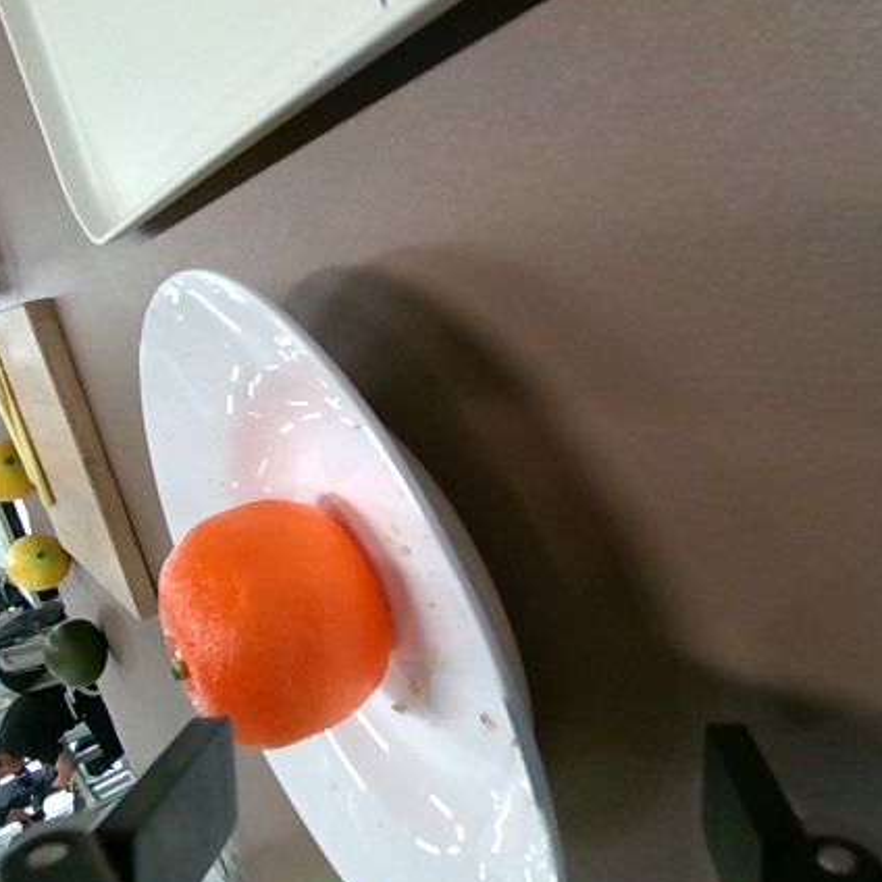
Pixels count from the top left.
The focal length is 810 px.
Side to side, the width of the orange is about six centimetres.
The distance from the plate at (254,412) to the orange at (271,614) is six centimetres.
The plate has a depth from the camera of twenty-four centimetres.
